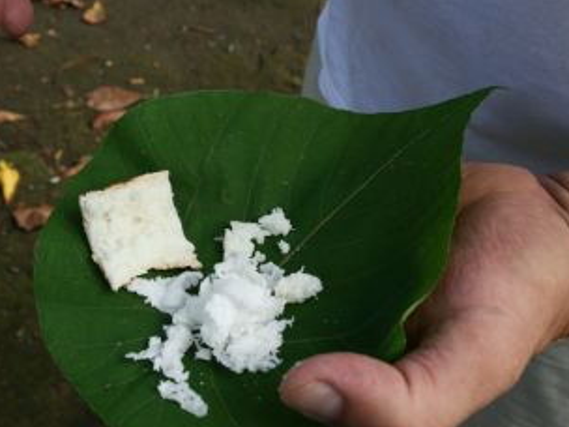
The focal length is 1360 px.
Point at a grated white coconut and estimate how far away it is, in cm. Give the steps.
Pixel: (225, 309)
Edge pixels: (158, 390), (291, 225)
Size in pixels = √((291 − 158)² + (390 − 225)²) = 212 px
Physical size ≈ 7.5 cm
Distance = focal length × physical size / size in pixels = 1360 × 7.5 / 212 = 48.1 cm
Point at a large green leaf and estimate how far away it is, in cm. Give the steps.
Pixel: (335, 236)
Edge pixels: (85, 397), (485, 90)
Size in pixels = √((485 − 85)² + (397 − 90)²) = 504 px
Physical size ≈ 17.9 cm
Distance = focal length × physical size / size in pixels = 1360 × 17.9 / 504 = 48.3 cm
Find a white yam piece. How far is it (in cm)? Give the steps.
Pixel: (135, 229)
Edge pixels: (90, 191), (199, 266)
Size in pixels = √((199 − 90)² + (266 − 191)²) = 132 px
Physical size ≈ 4.8 cm
Distance = focal length × physical size / size in pixels = 1360 × 4.8 / 132 = 49.5 cm
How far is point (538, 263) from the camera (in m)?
0.45
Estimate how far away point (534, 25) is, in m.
0.49
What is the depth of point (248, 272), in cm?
49.3
